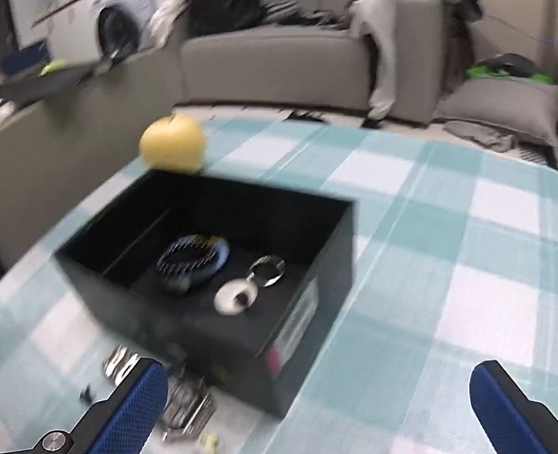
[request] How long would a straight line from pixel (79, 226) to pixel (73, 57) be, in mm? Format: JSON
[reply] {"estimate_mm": 2627}
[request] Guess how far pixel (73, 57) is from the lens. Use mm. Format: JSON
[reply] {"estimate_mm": 2210}
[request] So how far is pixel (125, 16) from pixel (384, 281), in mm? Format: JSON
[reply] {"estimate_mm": 2195}
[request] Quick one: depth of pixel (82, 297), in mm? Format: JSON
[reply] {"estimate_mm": 231}
